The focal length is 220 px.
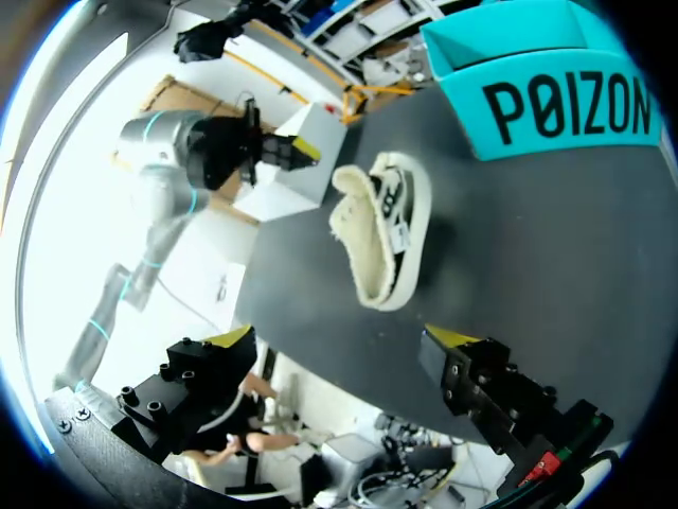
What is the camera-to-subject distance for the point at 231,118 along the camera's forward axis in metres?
0.234

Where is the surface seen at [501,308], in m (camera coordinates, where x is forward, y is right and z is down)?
(0.202, 0.185, 0.065)

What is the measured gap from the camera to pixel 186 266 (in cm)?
129.5

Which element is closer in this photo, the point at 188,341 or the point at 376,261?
the point at 188,341

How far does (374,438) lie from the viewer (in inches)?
31.47

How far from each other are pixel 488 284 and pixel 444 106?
0.375 m

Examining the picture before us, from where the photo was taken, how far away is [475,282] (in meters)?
0.238

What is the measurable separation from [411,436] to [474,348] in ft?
3.255

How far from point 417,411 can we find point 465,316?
138 millimetres

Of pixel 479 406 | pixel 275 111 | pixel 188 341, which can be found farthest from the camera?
pixel 275 111

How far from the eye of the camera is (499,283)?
21.4 centimetres

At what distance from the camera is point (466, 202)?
280 mm

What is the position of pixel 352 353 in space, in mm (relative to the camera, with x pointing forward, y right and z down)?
(335, 20, 164)

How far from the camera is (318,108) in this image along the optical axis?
552 mm

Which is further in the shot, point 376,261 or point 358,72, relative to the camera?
point 358,72

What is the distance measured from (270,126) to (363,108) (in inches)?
42.15

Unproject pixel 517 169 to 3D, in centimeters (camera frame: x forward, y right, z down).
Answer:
(22.7, 25.1, -11.6)

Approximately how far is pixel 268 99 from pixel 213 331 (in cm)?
204.4

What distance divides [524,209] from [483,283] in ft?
0.369

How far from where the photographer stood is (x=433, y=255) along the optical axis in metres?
0.295

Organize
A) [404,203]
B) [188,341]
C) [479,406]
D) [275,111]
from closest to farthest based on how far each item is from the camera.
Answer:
[479,406]
[188,341]
[404,203]
[275,111]

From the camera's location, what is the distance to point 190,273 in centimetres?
130.9
